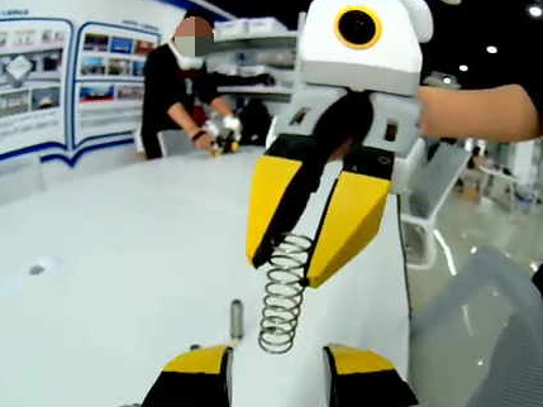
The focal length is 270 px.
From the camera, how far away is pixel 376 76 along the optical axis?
0.464ft

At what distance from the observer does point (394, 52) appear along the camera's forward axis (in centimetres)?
12.6

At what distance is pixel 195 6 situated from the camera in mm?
2499

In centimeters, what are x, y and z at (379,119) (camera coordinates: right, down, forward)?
(5.8, -4.7, 13.4)

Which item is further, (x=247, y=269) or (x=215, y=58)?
(x=215, y=58)

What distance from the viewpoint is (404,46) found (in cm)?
12.2

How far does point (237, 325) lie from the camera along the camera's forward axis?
28.9 cm

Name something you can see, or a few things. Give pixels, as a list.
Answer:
- spring (281,295)

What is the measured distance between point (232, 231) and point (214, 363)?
50.4cm

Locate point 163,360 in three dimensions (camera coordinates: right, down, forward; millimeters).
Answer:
(-122, 175, 247)

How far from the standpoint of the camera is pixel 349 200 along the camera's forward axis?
0.097 meters

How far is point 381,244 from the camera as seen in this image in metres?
0.578

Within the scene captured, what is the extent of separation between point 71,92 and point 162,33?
3.933 feet

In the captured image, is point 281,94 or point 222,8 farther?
point 222,8

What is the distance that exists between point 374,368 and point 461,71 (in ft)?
19.812

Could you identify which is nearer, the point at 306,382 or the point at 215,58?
the point at 306,382

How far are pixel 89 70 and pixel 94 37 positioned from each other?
307 mm

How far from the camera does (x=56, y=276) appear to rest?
344 millimetres
